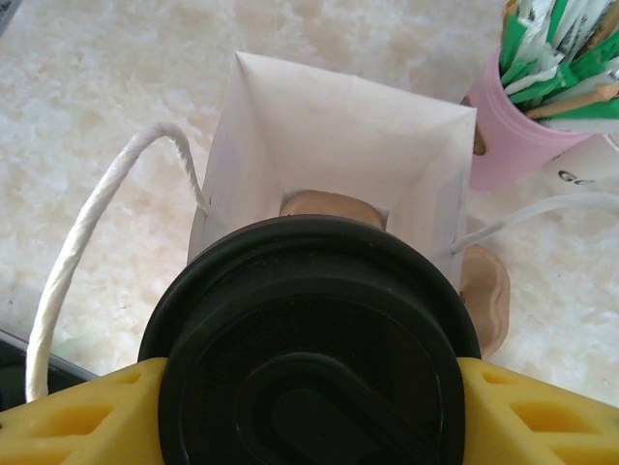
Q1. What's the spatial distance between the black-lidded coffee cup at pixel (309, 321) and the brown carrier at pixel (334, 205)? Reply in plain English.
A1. My estimate is 292 millimetres.

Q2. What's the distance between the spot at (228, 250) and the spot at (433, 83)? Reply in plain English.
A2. ~444 millimetres

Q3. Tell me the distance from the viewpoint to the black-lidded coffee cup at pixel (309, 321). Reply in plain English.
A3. The camera is 80 millimetres from the black-lidded coffee cup at pixel (309, 321).

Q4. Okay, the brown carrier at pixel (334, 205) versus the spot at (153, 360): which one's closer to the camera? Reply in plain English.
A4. The spot at (153, 360) sits closer.

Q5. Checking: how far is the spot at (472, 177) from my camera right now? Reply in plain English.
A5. Close to 408 millimetres.

